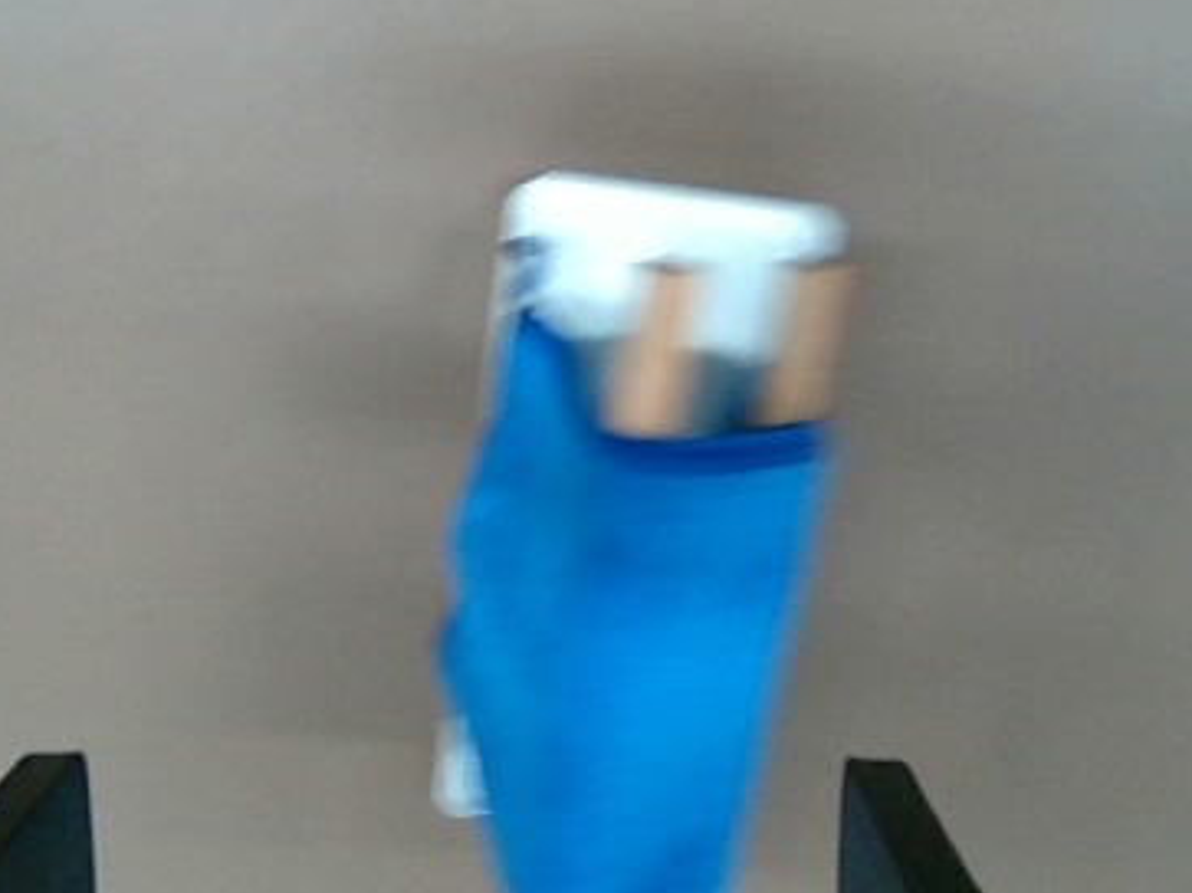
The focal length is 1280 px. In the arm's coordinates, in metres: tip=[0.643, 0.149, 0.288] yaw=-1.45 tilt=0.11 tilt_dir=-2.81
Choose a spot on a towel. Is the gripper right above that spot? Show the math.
Towel: at (638, 641)
Spot straight below the gripper: (493, 420)
Gap right in the image ≈ 0.038 m
Gap up in the image ≈ -0.050 m
Image right, in the arm's axes = (cos(yaw), sin(yaw)) = (cos(-1.45), sin(-1.45)) = (0.121, -0.993)
Image up, in the arm's axes = (-sin(yaw), cos(yaw)) = (0.993, 0.121)
Move = gap right × image right + gap up × image up = 0.038 × (0.121, -0.993) + (-0.050) × (0.993, 0.121) = (-0.045, -0.044) m
Goal = tip + move = (0.643, 0.149) + (-0.045, -0.044) = (0.598, 0.105) m
Length of the move = √((-0.045)² + (-0.044)²) = 0.063 m
Lined up (within 0.02 m)? 0.063 ≥ 0.02, so no
